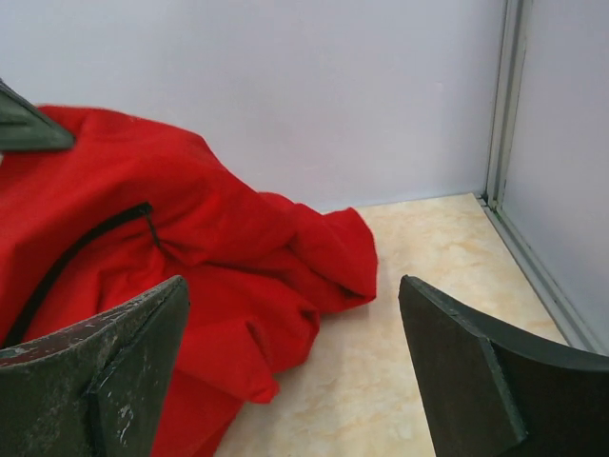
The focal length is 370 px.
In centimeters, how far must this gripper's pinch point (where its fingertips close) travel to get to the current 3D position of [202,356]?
20.2

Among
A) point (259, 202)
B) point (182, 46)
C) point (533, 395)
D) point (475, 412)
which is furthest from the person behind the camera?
point (182, 46)

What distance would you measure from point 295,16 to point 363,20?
0.364ft

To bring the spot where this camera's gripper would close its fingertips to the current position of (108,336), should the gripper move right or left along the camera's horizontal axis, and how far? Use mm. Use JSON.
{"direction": "left", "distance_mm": 42}

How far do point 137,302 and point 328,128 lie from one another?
64.8cm

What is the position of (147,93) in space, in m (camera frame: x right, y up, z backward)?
(-0.294, 0.257, -0.690)

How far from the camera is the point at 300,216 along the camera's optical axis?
425 mm

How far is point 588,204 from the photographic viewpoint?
462 mm

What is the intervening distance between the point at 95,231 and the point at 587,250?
563 mm

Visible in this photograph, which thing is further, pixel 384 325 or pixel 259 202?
pixel 384 325

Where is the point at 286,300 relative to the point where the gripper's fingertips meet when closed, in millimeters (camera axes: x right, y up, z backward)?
(-16, -58, -275)

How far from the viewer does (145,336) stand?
104 millimetres

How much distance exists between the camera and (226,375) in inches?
12.69

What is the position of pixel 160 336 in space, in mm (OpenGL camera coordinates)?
(-45, -33, -116)

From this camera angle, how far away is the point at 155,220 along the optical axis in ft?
1.04

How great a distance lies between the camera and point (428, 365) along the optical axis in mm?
116

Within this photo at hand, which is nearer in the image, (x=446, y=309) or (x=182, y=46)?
(x=446, y=309)

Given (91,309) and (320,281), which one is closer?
(91,309)

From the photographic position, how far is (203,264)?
0.36 metres

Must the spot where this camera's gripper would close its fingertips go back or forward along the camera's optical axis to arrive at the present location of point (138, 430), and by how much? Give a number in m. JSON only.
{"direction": "back", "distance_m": 0.048}

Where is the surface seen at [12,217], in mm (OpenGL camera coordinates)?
(-217, 11, -274)

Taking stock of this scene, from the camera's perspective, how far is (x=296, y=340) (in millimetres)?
435

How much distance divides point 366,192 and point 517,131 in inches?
11.55

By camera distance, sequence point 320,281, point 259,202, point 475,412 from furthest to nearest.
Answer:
1. point 320,281
2. point 259,202
3. point 475,412

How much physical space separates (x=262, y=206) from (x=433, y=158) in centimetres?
49.1

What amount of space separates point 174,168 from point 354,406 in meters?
0.33

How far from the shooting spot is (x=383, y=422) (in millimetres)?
410
